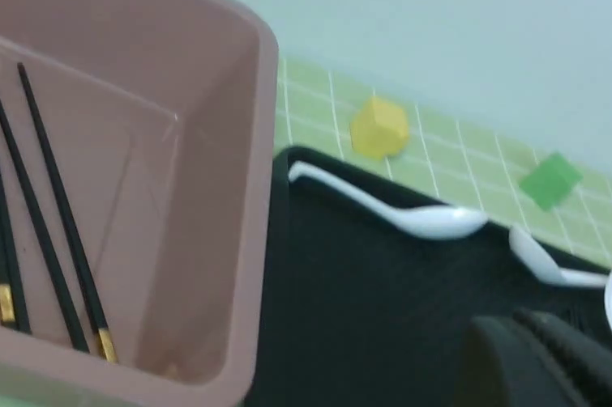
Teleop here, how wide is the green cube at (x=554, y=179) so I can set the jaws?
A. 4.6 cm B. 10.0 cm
A
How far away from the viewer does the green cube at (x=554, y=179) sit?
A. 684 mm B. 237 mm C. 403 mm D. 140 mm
A
